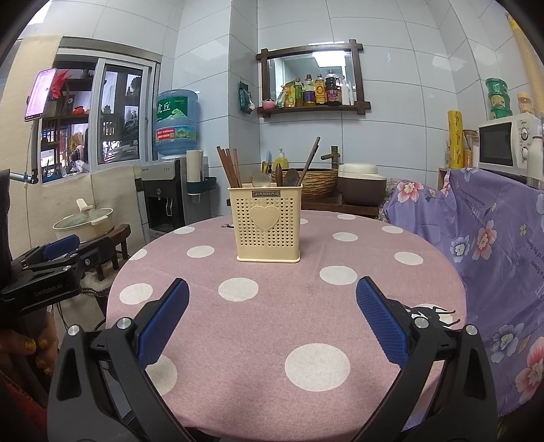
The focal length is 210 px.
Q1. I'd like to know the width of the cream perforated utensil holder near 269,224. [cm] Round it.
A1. 13

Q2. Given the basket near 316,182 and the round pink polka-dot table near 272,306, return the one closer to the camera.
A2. round pink polka-dot table

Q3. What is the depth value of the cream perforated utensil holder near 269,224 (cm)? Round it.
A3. 40

